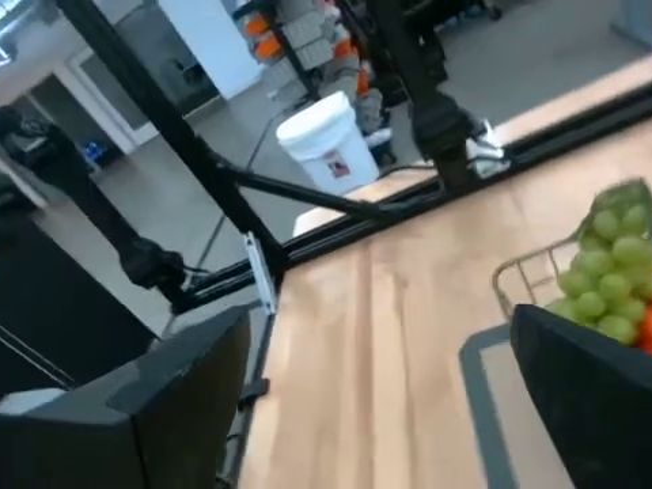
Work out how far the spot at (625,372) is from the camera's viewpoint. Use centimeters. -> 7 cm
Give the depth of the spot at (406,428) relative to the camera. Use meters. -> 0.46 m
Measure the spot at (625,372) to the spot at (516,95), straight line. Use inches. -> 118 in
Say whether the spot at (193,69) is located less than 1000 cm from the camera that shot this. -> yes
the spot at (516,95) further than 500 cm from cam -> no
